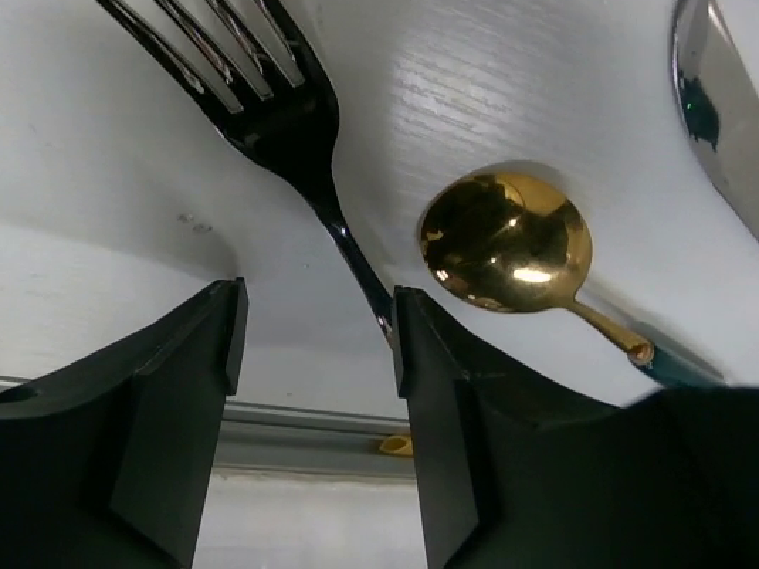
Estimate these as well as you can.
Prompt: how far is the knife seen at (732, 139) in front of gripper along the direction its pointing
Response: around 2.3 centimeters

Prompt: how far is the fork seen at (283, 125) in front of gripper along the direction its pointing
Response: around 1.1 centimeters

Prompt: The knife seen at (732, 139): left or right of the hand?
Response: right

